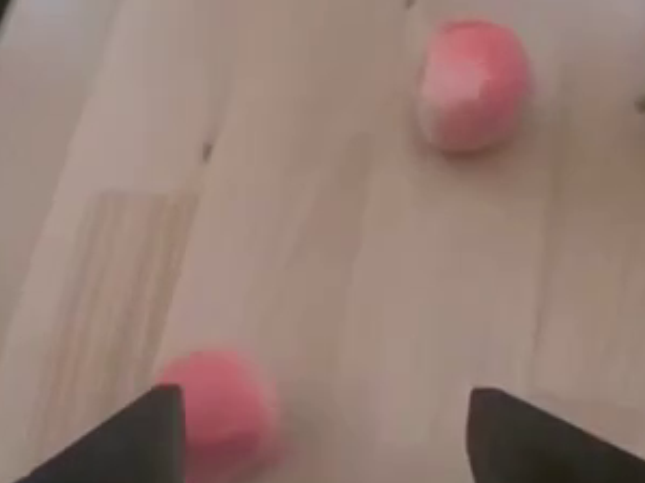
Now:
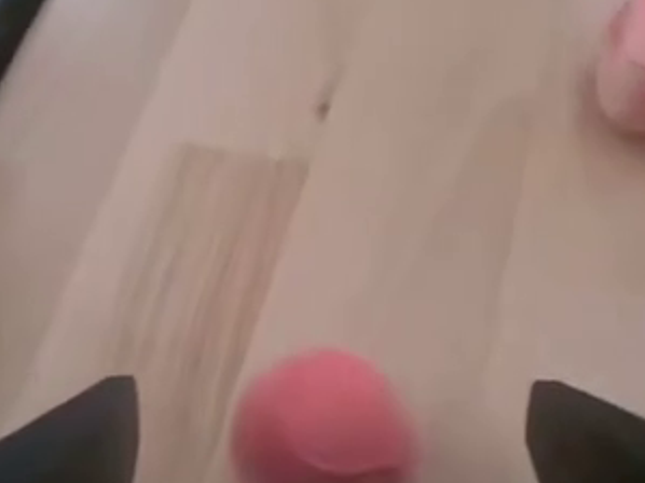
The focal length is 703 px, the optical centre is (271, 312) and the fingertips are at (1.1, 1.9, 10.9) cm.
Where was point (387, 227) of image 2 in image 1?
[261, 247]
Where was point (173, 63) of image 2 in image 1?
[89, 120]
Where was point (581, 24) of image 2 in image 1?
[409, 62]
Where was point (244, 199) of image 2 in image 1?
[149, 233]
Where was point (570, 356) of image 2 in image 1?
[404, 339]
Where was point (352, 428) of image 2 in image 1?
[228, 409]
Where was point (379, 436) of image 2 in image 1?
[249, 415]
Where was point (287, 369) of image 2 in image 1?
[176, 369]
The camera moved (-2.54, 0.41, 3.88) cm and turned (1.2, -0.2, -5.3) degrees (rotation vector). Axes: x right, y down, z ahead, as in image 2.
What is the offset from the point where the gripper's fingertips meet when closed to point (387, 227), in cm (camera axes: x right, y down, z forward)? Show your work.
Same point in image 1: (261, 247)
Lens distortion: small
Corrected for the turn = (261, 247) rotated by (-1.2, 0.2, 5.3) degrees = (269, 261)
Disparity in x = 269 − 387 = -118 px
Pixels from centre = 269 − 271 = -2 px
Depth = (focal length × move right − pixels from centre × move ahead) ÷ disparity = (703 × (-2.54) − (-2) × 3.88) ÷ (-118) = (-1785.62 − (-7.76)) ÷ (-118) = -1777.86 ÷ (-118) = 15.1 cm
Right of the camera = (x − centre x) × depth ÷ focal length = (387 − 271) × 15.1 ÷ 703 = 2.5 cm
Down from the camera = (y − centre y) × depth ÷ focal length = (227 − 312) × 15.1 ÷ 703 = -1.8 cm
From the fingertips = (right, down, depth) − fingertips = (2.5, -1.8, 15.1) − (1.1, 1.9, 10.9) = (1.4, -3.7, 4.2) cm
Is that point where the fingertips would close? no
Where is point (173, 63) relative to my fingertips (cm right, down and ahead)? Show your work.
Same point in image 1: (89, 120)
Lens distortion: small
Corrected for the turn = (89, 120) rotated by (-1.2, 0.2, 5.3) degrees = (110, 120)
Disparity in x = 110 − 173 = -63 px
Pixels from centre = 110 − 271 = -161 px
Depth = (focal length × move right − pixels from centre × move ahead) ÷ disparity = (703 × (-2.54) − (-161) × 3.88) ÷ (-63) = (-1785.62 − (-624.68)) ÷ (-63) = -1160.94 ÷ (-63) = 18.4 cm
Right of the camera = (x − centre x) × depth ÷ focal length = (173 − 271) × 18.4 ÷ 703 = -2.6 cm
Down from the camera = (y − centre y) × depth ÷ focal length = (63 − 312) × 18.4 ÷ 703 = -6.5 cm
From the fingertips = (right, down, depth) − fingertips = (-2.6, -6.5, 18.4) − (1.1, 1.9, 10.9) = (-3.7, -8.4, 7.5) cm
Is that point where the fingertips would close? no
